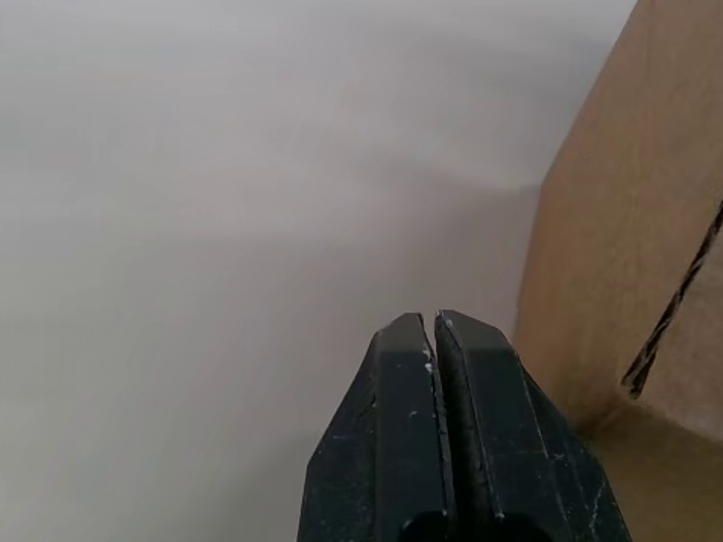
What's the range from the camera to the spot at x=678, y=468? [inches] Roughly 2.6 in.
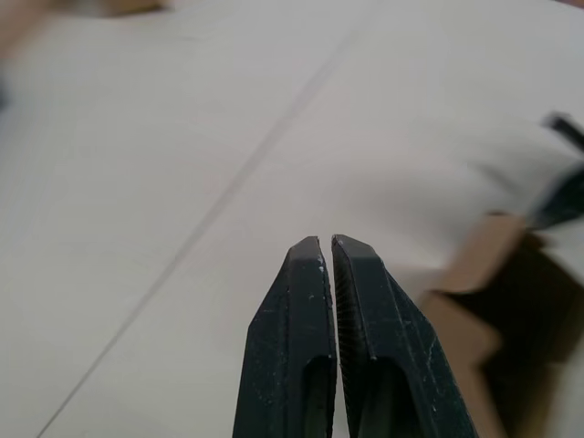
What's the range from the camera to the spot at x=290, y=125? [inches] Roughly 13.6 in.
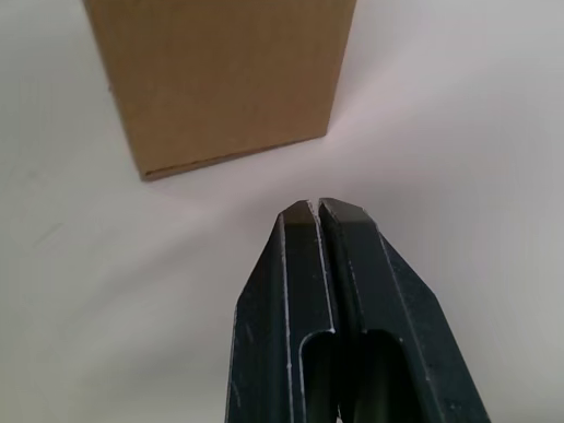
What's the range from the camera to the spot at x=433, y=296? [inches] Roughly 2.6 in.
